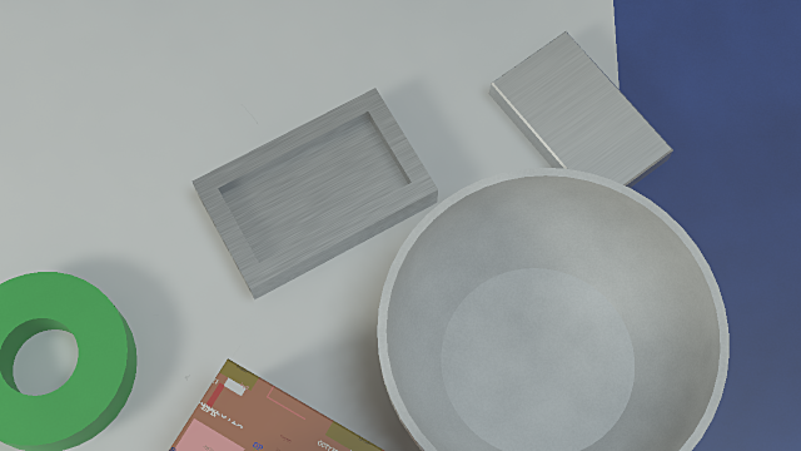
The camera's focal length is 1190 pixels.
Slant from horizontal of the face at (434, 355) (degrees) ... 43 deg
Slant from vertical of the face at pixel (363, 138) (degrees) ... 90 deg
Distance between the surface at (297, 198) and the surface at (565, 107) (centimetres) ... 12.4 cm
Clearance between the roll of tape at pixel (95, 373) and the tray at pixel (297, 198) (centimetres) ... 5.2 cm
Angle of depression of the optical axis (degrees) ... 71 deg
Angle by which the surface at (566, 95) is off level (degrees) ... 0 deg
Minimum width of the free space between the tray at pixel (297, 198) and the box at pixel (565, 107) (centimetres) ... 4.7 cm
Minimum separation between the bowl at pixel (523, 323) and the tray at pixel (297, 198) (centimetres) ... 2.5 cm
